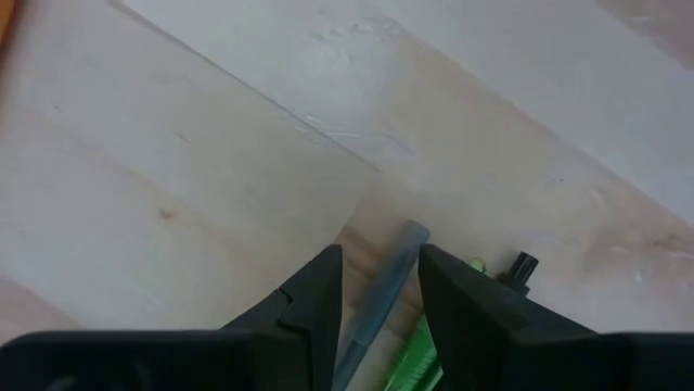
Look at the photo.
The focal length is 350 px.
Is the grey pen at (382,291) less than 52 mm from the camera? no
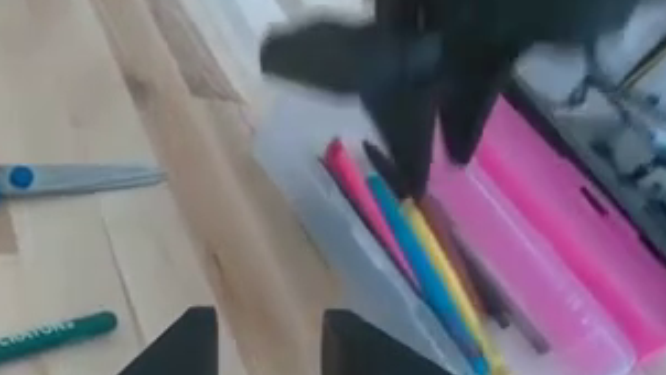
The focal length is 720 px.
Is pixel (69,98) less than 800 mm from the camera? yes
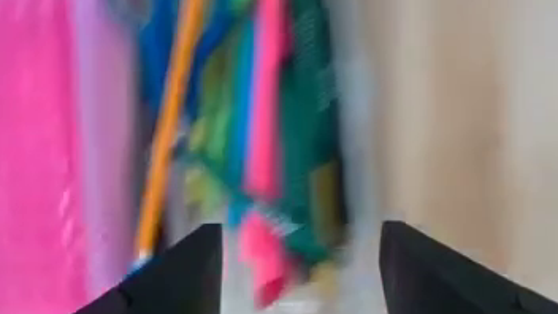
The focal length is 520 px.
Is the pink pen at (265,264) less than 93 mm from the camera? no
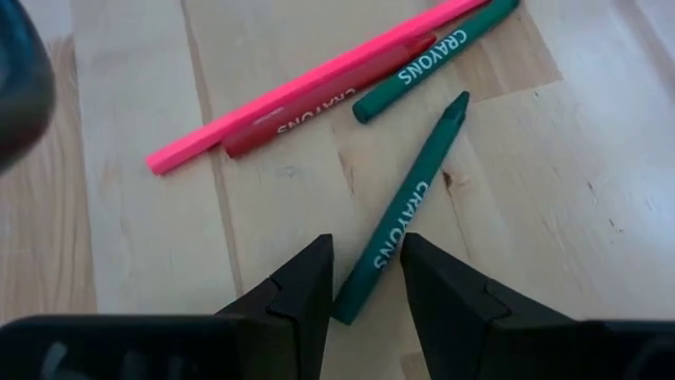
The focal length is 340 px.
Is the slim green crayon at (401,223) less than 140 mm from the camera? yes
